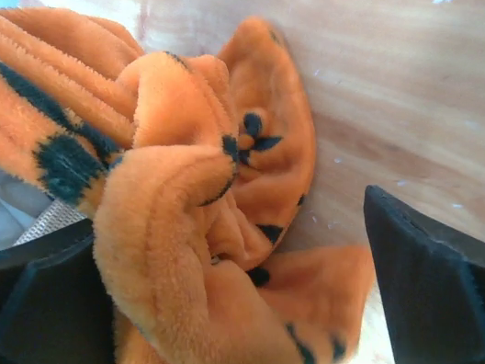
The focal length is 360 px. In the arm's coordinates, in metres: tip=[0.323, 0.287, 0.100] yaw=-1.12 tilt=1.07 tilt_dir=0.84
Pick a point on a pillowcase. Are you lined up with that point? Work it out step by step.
Pillowcase: pixel (163, 196)
Spot straight below the gripper: (345, 189)
Gap right in the picture ≈ 0.021 m, ignoring height (the point only appears left of the landing spot because of the viewpoint)
Gap up in the picture ≈ 0.003 m
Picture right, in the arm's axes = (cos(yaw), sin(yaw)) = (cos(-1.12), sin(-1.12)) = (0.436, -0.900)
Picture up, in the arm's axes = (-sin(yaw), cos(yaw)) = (0.900, 0.436)
Move = gap right × picture right + gap up × picture up = 0.021 × (0.436, -0.900) + 0.003 × (0.900, 0.436) = (0.012, -0.018) m
Target = tip + move = (0.323, 0.287) + (0.012, -0.018) = (0.335, 0.269) m
Distance to move = √(0.012² + (-0.018)²) = 0.022 m
Lined up (within 0.02 m)? 0.022 ≥ 0.02, so no
